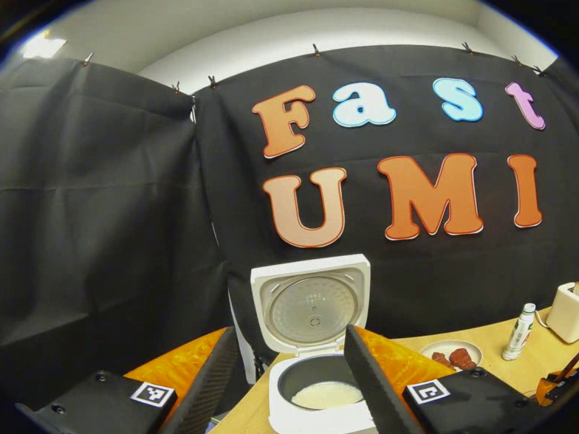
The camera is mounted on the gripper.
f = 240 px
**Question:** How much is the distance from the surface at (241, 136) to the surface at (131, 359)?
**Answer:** 108.6 cm

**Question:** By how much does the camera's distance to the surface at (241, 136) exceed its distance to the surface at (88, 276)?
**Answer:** 54.3 cm

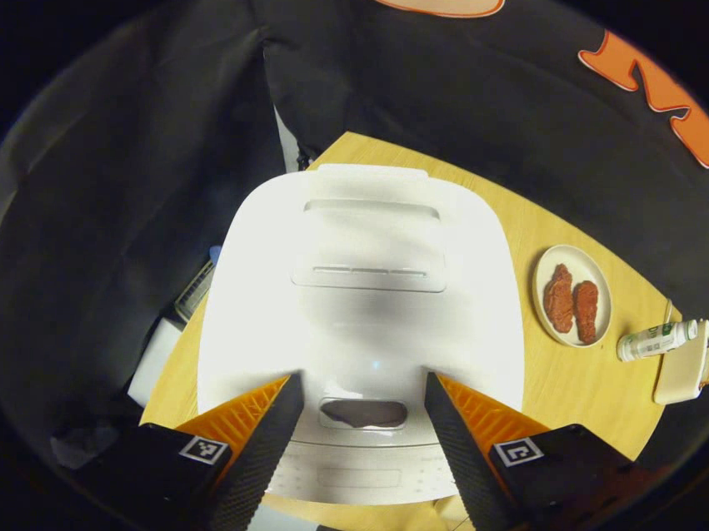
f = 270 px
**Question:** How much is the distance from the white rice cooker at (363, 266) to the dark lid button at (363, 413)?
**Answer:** 10.8 cm

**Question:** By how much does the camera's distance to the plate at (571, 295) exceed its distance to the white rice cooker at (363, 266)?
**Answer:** 17.0 cm

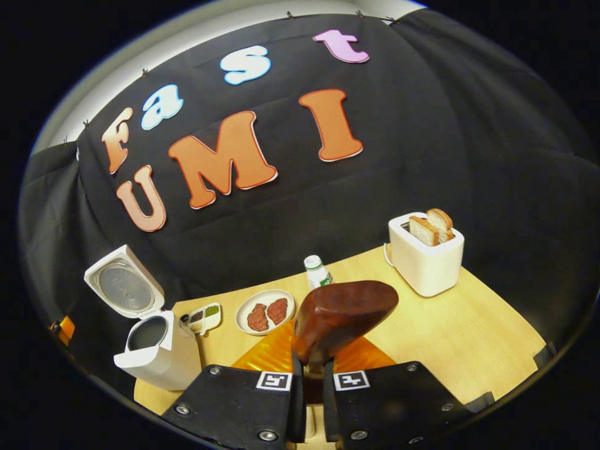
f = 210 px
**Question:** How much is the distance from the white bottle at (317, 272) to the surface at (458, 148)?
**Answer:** 81.9 cm

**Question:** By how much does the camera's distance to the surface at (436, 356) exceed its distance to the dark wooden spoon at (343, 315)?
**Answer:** 17.6 cm

